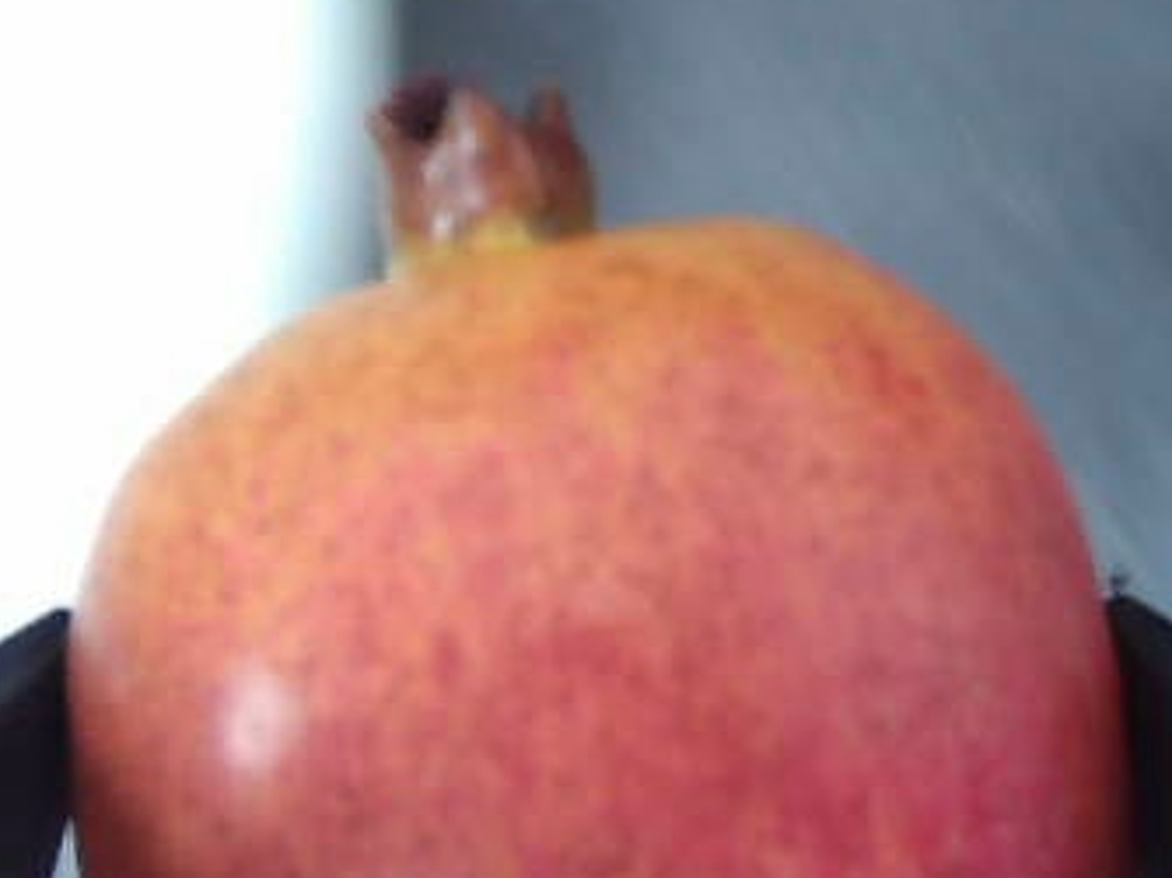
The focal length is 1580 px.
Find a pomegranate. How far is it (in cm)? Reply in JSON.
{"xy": [596, 683], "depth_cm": 9.1}
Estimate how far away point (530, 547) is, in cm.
9.5
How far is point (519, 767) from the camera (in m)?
0.09
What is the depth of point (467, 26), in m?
0.21
